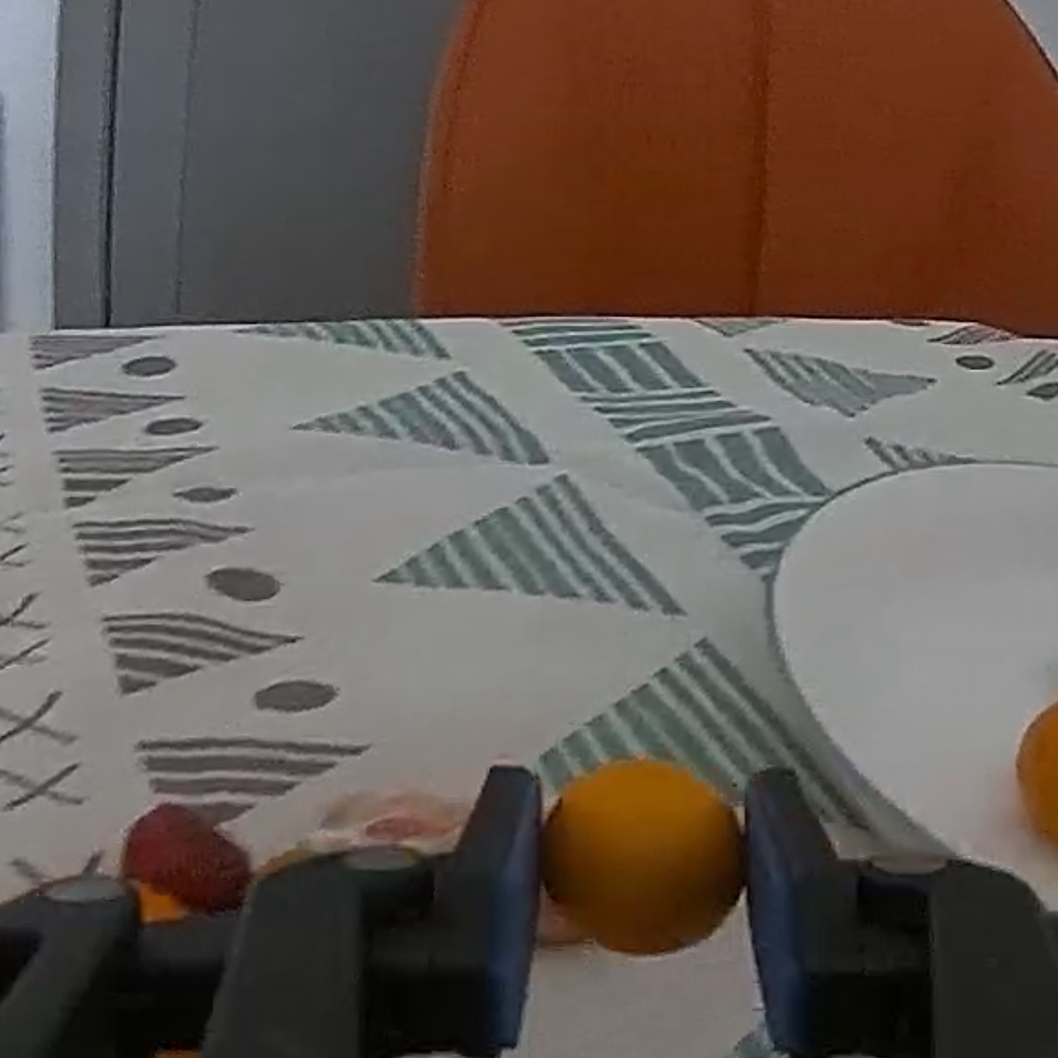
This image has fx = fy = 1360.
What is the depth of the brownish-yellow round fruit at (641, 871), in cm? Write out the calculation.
Actual size ≈ 2.0 cm
Edge pixels: (641, 760), (641, 953)
Size in the image = 953 - 760 = 193 px
Depth = focal length × actual size / size in the image = 1360 × 2.0 / 193 = 14.1 cm
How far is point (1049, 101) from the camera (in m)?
0.832
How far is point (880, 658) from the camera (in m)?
0.317
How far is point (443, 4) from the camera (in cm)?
159.0
